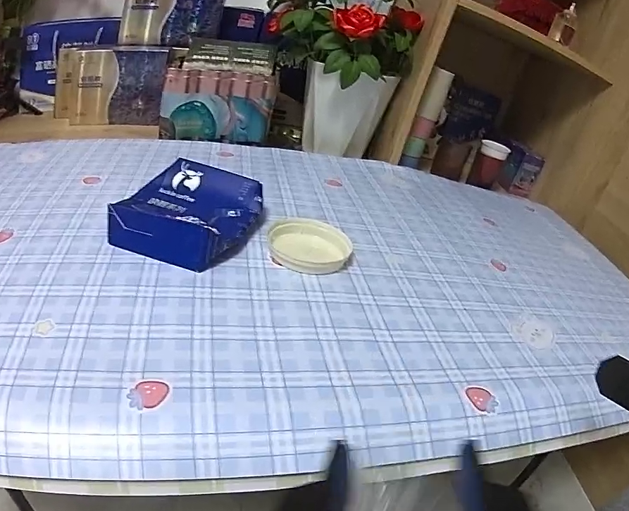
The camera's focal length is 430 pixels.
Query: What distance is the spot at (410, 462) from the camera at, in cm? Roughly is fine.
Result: 28 cm.
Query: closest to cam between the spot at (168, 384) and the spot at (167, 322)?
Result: The spot at (168, 384).
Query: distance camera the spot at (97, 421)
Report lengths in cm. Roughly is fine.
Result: 24 cm.
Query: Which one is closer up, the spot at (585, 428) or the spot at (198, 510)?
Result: The spot at (585, 428).
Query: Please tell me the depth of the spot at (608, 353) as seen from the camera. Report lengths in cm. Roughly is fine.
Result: 42 cm.
